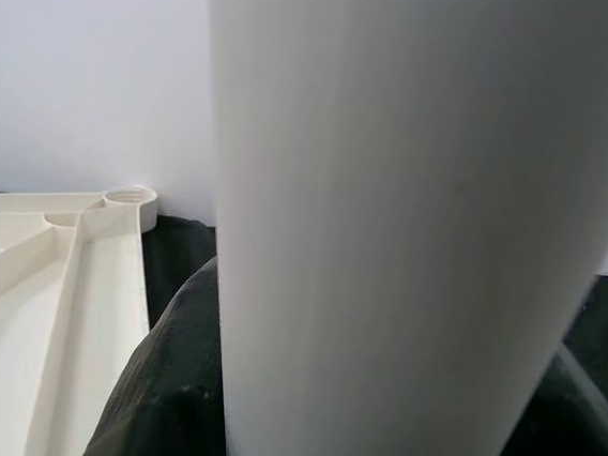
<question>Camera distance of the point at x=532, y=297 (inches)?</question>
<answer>2.1 inches</answer>
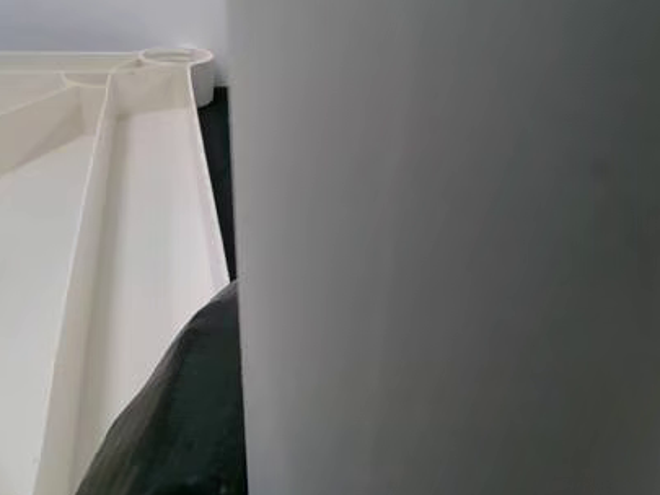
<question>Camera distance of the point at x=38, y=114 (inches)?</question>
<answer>16.6 inches</answer>
